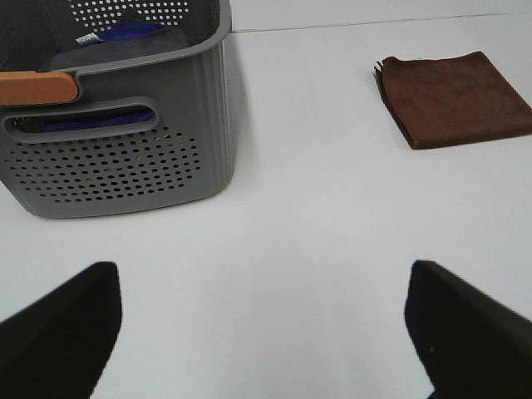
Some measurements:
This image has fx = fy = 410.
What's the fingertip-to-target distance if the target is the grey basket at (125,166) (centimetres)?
Around 28 cm.
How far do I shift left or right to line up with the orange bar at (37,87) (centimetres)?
15 cm to the left.
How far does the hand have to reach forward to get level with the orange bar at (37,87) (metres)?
Around 0.19 m.
